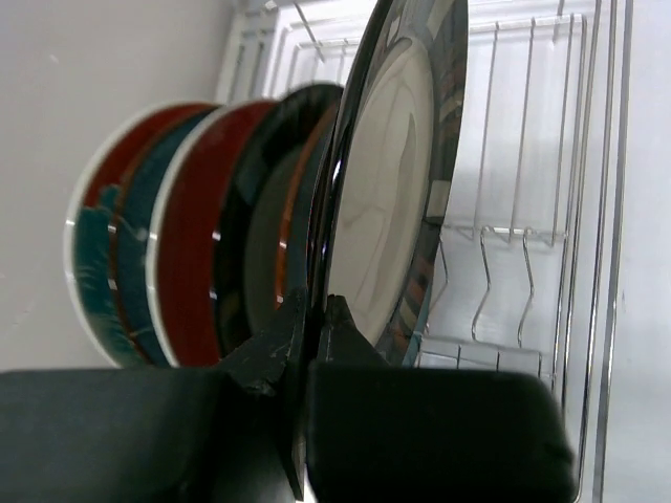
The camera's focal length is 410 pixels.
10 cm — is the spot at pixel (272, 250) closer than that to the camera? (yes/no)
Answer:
no
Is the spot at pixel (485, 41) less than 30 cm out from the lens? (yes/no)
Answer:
no
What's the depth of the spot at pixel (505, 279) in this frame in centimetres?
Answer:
about 34.7 cm
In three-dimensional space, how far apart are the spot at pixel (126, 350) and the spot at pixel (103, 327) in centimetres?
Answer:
about 1.9 cm
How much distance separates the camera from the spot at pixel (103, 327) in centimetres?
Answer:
about 23.7 cm
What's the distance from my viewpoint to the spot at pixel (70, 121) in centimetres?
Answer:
about 37.6 cm
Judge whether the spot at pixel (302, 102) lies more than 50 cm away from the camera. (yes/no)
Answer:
no
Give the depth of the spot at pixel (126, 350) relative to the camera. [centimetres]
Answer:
about 24.1 cm
